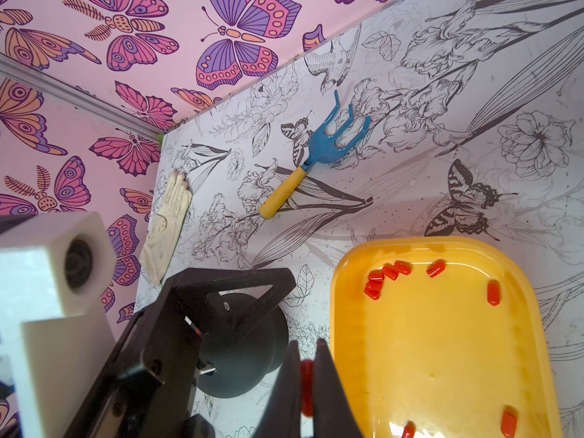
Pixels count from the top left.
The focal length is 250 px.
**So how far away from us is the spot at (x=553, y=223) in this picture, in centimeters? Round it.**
21 cm

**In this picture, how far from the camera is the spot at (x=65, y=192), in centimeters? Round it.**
64 cm

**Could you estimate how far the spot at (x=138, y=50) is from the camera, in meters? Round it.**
0.53 m

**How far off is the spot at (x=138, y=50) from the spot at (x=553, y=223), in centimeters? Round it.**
72 cm

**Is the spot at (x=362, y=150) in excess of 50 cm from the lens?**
no

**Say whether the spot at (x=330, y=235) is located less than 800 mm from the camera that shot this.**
yes

